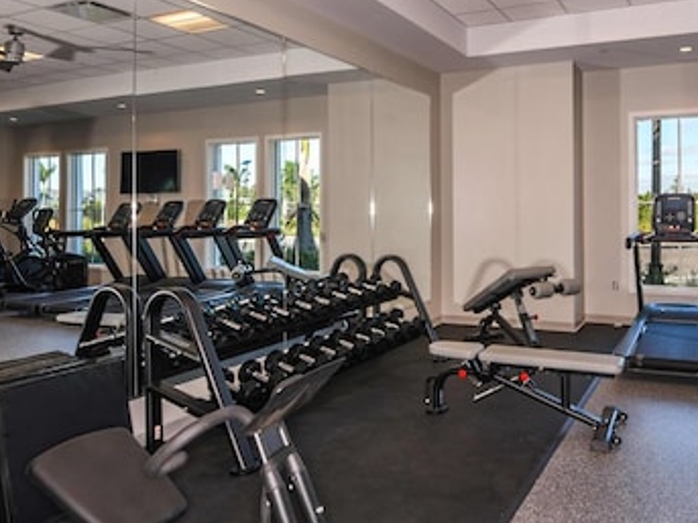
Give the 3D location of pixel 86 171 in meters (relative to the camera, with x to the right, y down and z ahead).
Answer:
(-1.50, -0.55, 3.84)

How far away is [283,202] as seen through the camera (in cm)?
544

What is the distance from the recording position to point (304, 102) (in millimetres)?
5425

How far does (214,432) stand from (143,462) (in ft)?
6.92

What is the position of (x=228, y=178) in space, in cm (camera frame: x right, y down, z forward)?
(-91, -68, 498)

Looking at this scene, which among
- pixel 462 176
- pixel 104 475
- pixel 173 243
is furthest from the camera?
pixel 462 176

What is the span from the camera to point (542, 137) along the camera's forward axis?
6403 mm

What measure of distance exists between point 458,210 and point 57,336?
4520 millimetres

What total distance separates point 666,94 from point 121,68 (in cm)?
548

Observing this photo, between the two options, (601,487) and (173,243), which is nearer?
(601,487)

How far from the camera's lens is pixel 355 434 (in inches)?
150

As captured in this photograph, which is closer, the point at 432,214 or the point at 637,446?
the point at 637,446

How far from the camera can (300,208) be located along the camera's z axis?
565cm

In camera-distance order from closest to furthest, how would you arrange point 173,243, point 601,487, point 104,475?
point 104,475, point 601,487, point 173,243

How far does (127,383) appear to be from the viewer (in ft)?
12.0

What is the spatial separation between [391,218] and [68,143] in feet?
11.7

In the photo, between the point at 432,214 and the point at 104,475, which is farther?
the point at 432,214

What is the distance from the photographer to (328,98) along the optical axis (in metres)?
5.72

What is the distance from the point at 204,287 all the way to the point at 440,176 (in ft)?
11.3

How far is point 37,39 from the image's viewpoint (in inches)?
141

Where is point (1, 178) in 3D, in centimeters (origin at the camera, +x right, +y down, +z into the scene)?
(-175, -45, 346)

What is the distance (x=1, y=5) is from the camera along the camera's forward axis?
3.41m

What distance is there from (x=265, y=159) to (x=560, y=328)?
12.0ft
